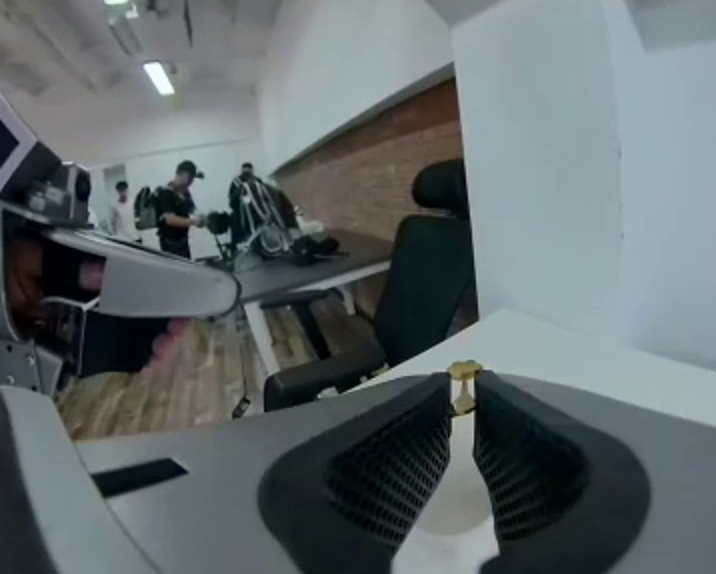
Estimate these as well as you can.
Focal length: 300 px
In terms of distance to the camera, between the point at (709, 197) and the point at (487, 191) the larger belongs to the point at (487, 191).
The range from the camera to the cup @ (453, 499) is 307mm.
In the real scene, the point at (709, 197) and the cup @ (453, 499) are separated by 632mm, point to point.
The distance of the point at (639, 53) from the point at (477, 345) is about 642mm.
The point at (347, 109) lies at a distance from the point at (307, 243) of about 673mm.
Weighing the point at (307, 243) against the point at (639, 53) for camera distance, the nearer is the point at (639, 53).
